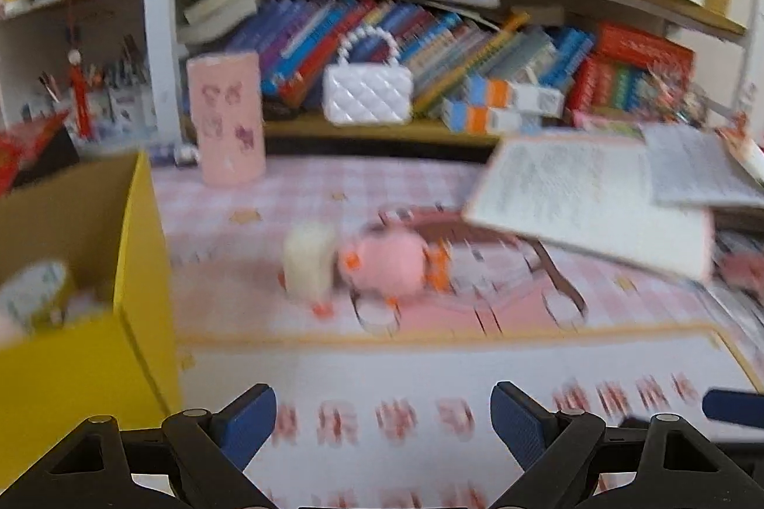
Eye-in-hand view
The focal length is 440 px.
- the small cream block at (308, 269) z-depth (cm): 33.2
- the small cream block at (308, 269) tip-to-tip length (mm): 66
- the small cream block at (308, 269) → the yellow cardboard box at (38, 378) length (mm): 214
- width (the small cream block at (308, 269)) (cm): 4.3
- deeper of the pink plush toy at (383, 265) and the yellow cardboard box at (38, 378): pink plush toy
